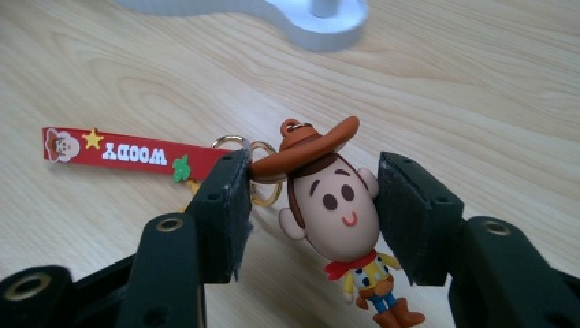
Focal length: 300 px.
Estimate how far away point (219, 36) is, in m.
0.21
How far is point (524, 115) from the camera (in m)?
0.18
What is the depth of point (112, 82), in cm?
18.8
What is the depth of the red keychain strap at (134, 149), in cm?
15.5
